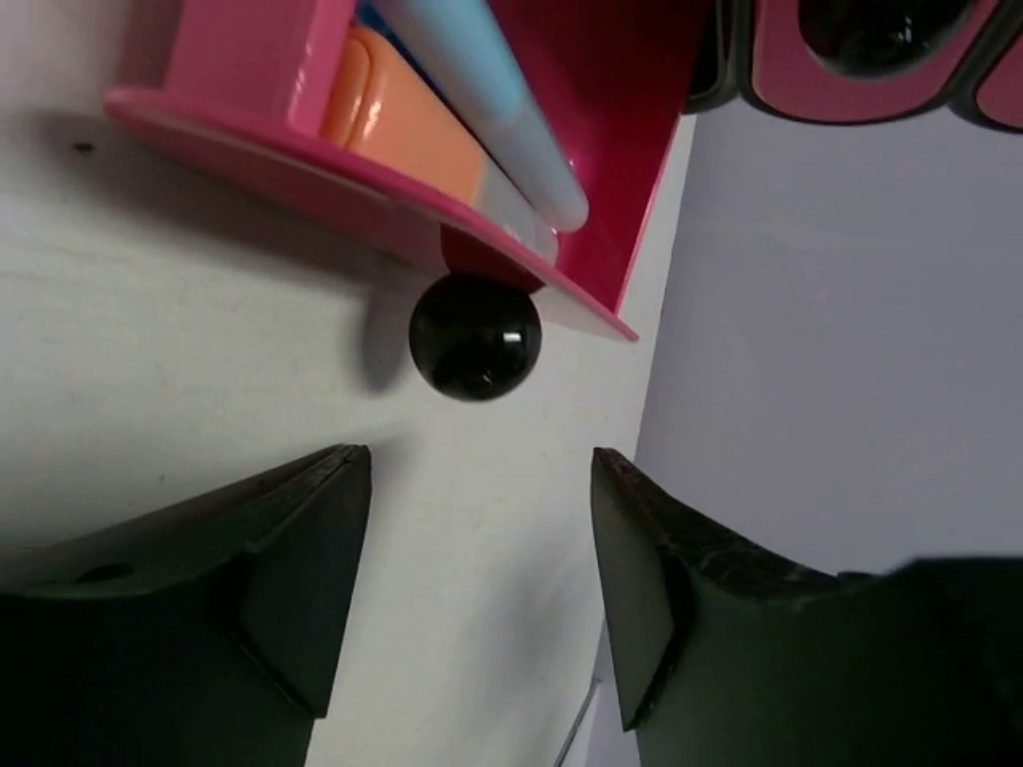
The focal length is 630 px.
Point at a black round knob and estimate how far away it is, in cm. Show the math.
Pixel: (473, 328)
Endpoints: (411, 318), (535, 360)
Span in the image = √((535 - 411)² + (360 - 318)²) = 131 px
Actual span ≈ 3.0 cm
Depth = focal length · actual span / span in the image = 630 · 3.0 / 131 = 14.4 cm
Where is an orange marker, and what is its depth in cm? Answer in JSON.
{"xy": [386, 115], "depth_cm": 9.4}
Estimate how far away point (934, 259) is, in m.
0.558
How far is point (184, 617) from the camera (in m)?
0.064
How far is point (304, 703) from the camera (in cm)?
10.1
